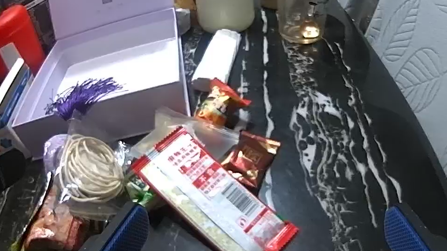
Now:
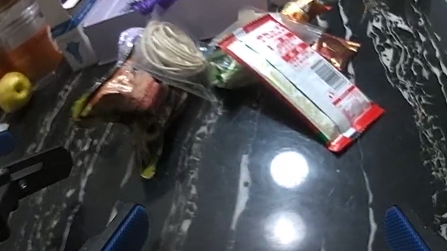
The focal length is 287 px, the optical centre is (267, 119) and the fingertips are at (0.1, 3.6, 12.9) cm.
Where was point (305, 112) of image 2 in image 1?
[217, 242]
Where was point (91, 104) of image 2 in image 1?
[24, 247]
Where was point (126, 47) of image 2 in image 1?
[49, 160]
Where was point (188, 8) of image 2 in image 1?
[106, 111]
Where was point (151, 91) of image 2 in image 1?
[73, 232]
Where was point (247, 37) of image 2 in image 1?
[160, 157]
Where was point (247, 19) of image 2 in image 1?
[160, 131]
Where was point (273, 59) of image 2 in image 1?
[184, 185]
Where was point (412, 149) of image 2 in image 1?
out of view
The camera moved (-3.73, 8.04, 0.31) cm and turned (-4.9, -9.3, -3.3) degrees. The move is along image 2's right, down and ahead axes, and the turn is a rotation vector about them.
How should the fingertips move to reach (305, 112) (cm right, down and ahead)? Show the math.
Match in image 1: (217, 242)
Lens distortion: too large to triangulate
Depth by eye ≈ 21.1 cm
Right of the camera = (x − centre x) × depth / focal length = (305 − 267) × 21.1 / 287 = 2.8 cm
Down from the camera = (y − centre y) × depth / focal length = (112 − 119) × 21.1 / 287 = -0.5 cm
Offset = (right, down, depth) − fingertips = (2.8, -0.5, 21.1) − (0.1, 3.6, 12.9) = (2.7, -4.1, 8.2) cm
Would closing now pinch that exact spot? no
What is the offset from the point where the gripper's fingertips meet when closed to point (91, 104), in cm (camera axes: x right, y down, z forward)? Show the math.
Match in image 1: (24, 247)
Lens distortion: too large to triangulate
Depth by eye ≈ 16.8 cm
Right of the camera ≈ -11.9 cm
Down from the camera ≈ -1.0 cm
Offset = (right, down, depth) − fingertips = (-11.9, -1.0, 16.8) − (0.1, 3.6, 12.9) = (-12.0, -4.6, 3.9) cm
Would closing now pinch that exact spot? no
